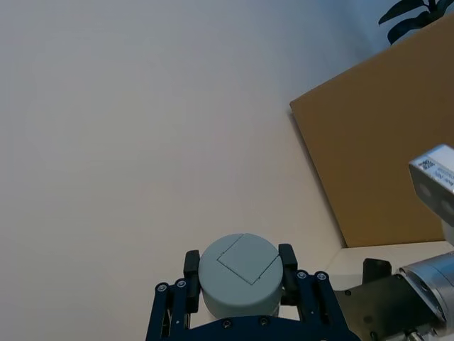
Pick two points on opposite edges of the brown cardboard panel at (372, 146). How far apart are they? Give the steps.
Actual size: about 54.4 cm
Edge pixels: (372, 57), (372, 245)
Apparent size = 245 - 57 = 188 px
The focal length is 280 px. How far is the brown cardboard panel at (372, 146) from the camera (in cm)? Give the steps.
Distance from the camera = focal length * actual size / apparent size = 280 * 54.4 / 188 = 81.0 cm
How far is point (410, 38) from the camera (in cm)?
65.8
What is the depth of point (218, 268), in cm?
16.0
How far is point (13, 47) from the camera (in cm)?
43.6
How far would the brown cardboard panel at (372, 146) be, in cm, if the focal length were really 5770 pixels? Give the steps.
Distance from the camera = focal length * actual size / apparent size = 5770 * 54.4 / 188 = 1669.6 cm
